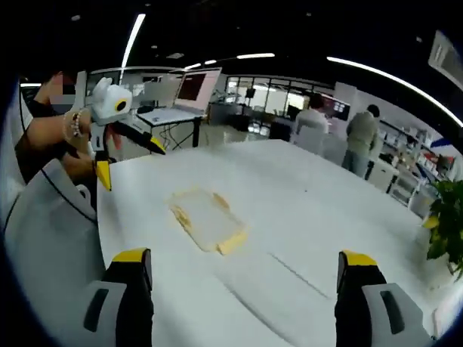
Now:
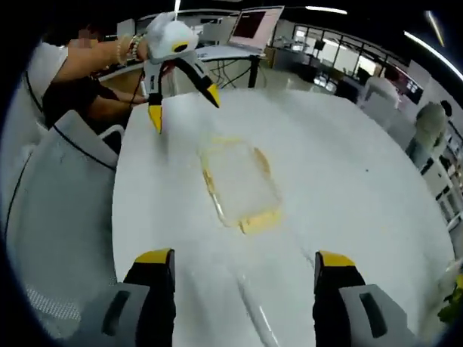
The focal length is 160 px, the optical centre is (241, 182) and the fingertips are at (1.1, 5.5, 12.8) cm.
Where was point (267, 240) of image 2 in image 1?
[242, 255]
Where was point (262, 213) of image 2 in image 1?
[231, 237]
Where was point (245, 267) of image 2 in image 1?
[232, 278]
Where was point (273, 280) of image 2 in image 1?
[258, 283]
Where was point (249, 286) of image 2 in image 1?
[240, 291]
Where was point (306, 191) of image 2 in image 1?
[261, 216]
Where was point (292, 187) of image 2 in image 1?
[249, 215]
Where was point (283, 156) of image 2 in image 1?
[236, 195]
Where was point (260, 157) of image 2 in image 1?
[219, 199]
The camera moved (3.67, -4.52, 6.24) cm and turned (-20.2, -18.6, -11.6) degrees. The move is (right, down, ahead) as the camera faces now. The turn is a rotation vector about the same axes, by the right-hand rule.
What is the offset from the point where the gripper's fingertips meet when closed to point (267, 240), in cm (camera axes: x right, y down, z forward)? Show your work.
In image 1: (242, 255)
Lens distortion: small
With the camera's turn undone = (242, 255) rotated by (20.2, 18.6, 11.6) degrees = (285, 200)
Shift in y = 200 - 240 = -40 px
Pixels from centre = 200 - 182 = 18 px
Depth = (focal length × move down - pixels from centre × move ahead) / shift = (160 × (-4.52) - 18 × 6.24) / (-40) = (-723.2 - 112.32) / (-40) = -835.52 / (-40) = 20.9 cm
Right of the camera ≈ 3.6 cm
Down from the camera ≈ 8.0 cm
Offset = (right, down, depth) - fingertips = (3.6, 8.0, 20.9) - (1.1, 5.5, 12.8) = (2.5, 2.5, 8.1) cm
Would closing now pinch that exact spot? no
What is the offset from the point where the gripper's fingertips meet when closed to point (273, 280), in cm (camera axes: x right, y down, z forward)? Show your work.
In image 1: (258, 283)
Lens distortion: noticeable, but triangulation still works here
With the camera's turn undone = (258, 283) rotated by (20.2, 18.6, 11.6) degrees = (293, 226)
Shift in y = 226 - 280 = -54 px
Pixels from centre = 226 - 182 = 44 px
Depth = (focal length × move down - pixels from centre × move ahead) / shift = (160 × (-4.52) - 44 × 6.24) / (-54) = (-723.2 - 274.56) / (-54) = -997.76 / (-54) = 18.5 cm
Right of the camera ≈ 4.3 cm
Down from the camera ≈ 13.3 cm
Offset = (right, down, depth) - fingertips = (4.3, 13.3, 18.5) - (1.1, 5.5, 12.8) = (3.2, 7.8, 5.7) cm
Would closing now pinch that exact spot? no
